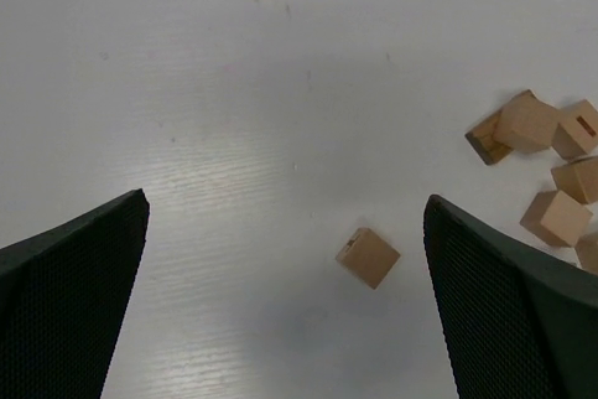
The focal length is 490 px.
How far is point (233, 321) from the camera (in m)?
0.339
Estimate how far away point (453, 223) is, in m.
0.118
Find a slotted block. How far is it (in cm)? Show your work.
Location: (582, 128)
Endpoints: (557, 150), (597, 110)
Size in the image = sqrt((597 - 557)^2 + (150 - 110)^2) = 57 px
Physical size ≈ 4.0 cm
Depth = focal length * physical size / size in the image = 490 * 4.0 / 57 = 34.4 cm
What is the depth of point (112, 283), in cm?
12.3
